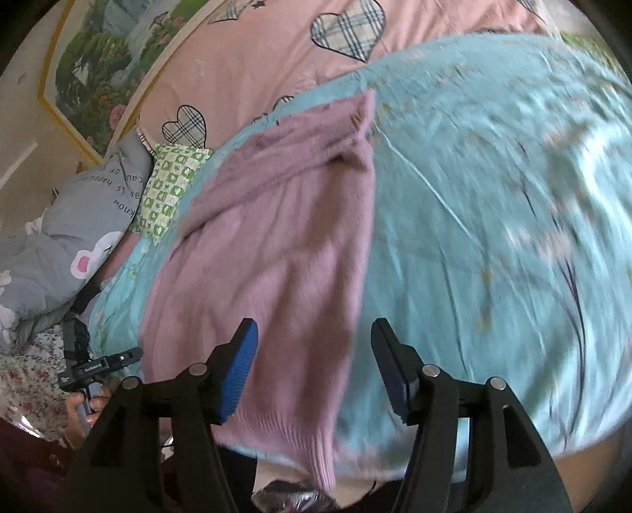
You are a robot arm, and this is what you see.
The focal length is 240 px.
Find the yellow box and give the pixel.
I can't see the yellow box here.

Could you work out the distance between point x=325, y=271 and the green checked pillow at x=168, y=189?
Just about 75.6 cm.

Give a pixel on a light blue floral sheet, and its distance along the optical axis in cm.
x=493, y=220, 12.9 cm

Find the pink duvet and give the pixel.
x=252, y=66

